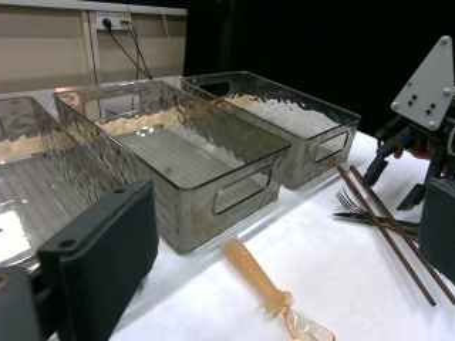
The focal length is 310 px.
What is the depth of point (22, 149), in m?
0.372
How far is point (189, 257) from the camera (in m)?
0.285
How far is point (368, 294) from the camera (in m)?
0.279
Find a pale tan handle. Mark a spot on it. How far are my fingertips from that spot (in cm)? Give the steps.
Where the fingertips would meet: at (292, 188), depth ≈ 11.2 cm
Pale tan handle: at (277, 297), depth ≈ 25.3 cm
Forward = object depth − fingertip depth = 25.3 − 11.2 = 14.1 cm
Right of the fingertips ≈ 0.2 cm
Down from the fingertips ≈ 9.9 cm
Straight-line distance = √(forward² + right² + down²) = √(14.1² + 0.2² + 9.9²) = 17.2 cm
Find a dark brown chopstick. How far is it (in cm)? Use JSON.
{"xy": [340, 169], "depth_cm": 46.0}
